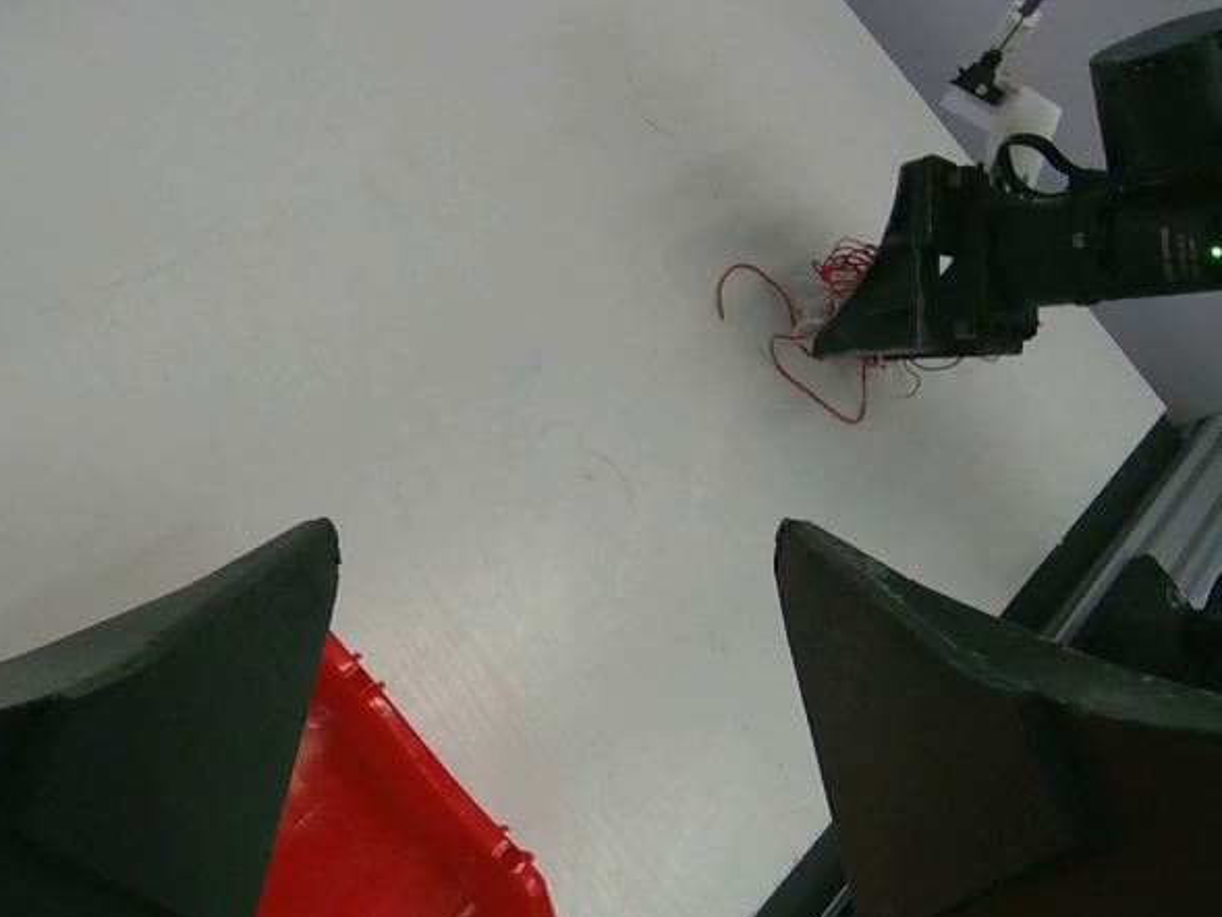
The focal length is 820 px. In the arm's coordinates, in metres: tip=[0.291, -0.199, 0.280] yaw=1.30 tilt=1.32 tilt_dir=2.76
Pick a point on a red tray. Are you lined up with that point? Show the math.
Red tray: pixel (384, 847)
Where the gripper would land, going straight down: (377, 674)
Offset right in the image ≈ 0.021 m
Offset up in the image ≈ -0.064 m
Image right, in the arm's axes = (cos(yaw), sin(yaw)) = (cos(1.30), sin(1.30)) = (0.267, 0.964)
Image up, in the arm's axes = (-sin(yaw), cos(yaw)) = (-0.964, 0.267)
Move = offset right × image right + offset up × image up = 0.021 × (0.267, 0.964) + (-0.064) × (-0.964, 0.267) = (0.067, 0.003) m
New position = tip + move = (0.291, -0.199) + (0.067, 0.003) = (0.358, -0.196) m
Length of the move = √(0.067² + 0.003²) = 0.067 m
Lined up (within 0.02 m)? 0.067 ≥ 0.02, so no
